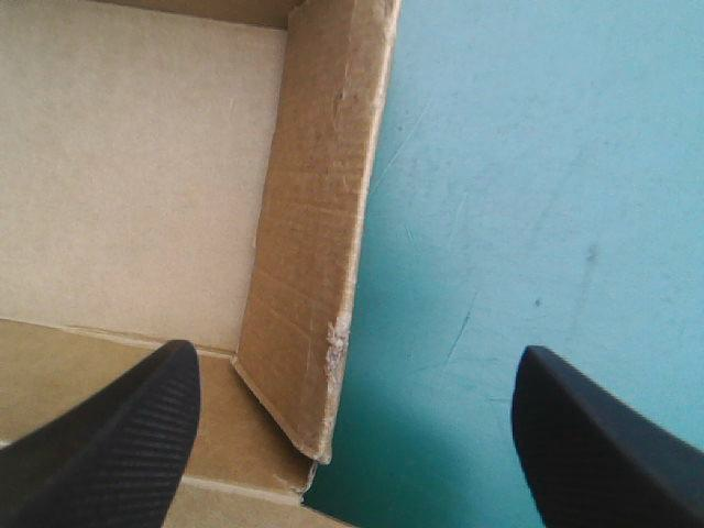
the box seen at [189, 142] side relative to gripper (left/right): left
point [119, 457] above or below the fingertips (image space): below
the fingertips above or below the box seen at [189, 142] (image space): below
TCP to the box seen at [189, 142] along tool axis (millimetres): 180
